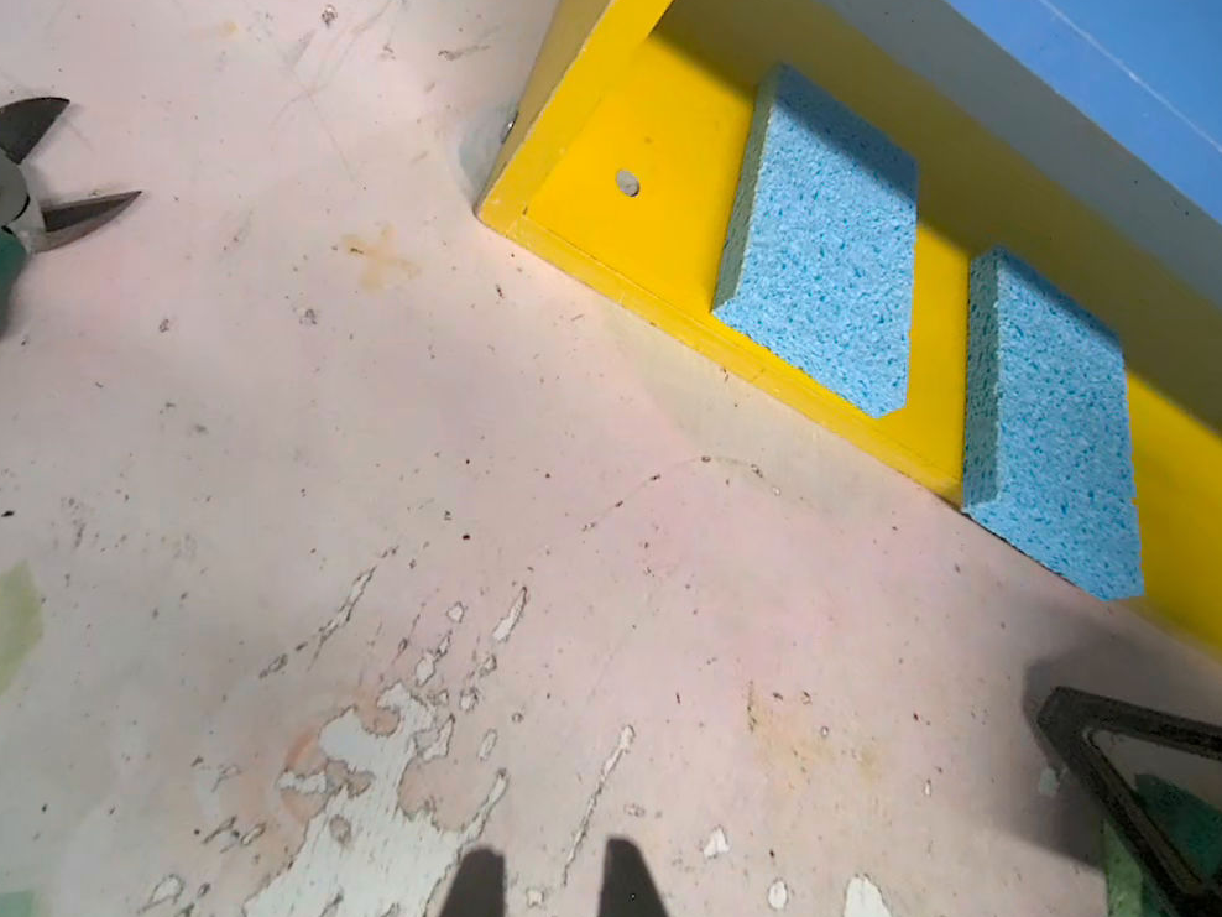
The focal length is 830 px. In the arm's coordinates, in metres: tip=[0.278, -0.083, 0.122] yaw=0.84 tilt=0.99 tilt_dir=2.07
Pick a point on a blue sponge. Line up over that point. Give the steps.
Blue sponge: pixel (818, 244)
Spot straight below the gripper: (297, 852)
Gap right in the image ≈ 0.159 m
Gap up in the image ≈ 0.181 m
Image right, in the arm's axes = (cos(yaw), sin(yaw)) = (cos(0.84), sin(0.84)) = (0.667, 0.745)
Image up, in the arm's axes = (-sin(yaw), cos(yaw)) = (-0.745, 0.667)
Move = gap right · image right + gap up · image up = 0.159 · (0.667, 0.745) + 0.181 · (-0.745, 0.667) = (-0.029, 0.239) m
Goal = tip + move = (0.278, -0.083) + (-0.029, 0.239) = (0.249, 0.156) m
Length of the move = √((-0.029)² + 0.239²) = 0.241 m
Lined up before moving (within 0.02 m)? 0.241 ≥ 0.02, so no
